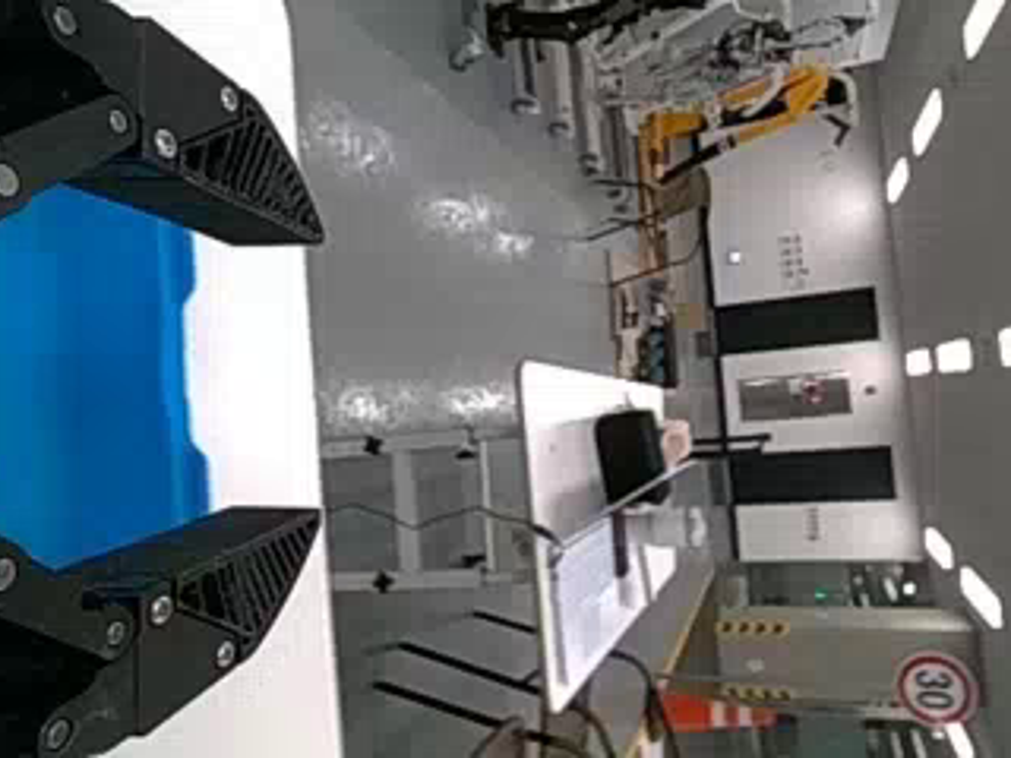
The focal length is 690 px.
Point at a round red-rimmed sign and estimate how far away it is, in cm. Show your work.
Pixel: (936, 683)
Edge pixels: (898, 690), (977, 690)
Size in the image = 977 - 898 = 79 px
True size ≈ 45.6 cm
Depth = focal length * true size / size in the image = 690 * 45.6 / 79 = 398.3 cm
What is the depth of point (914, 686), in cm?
422.0
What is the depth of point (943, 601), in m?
7.797
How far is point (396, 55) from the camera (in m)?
2.298
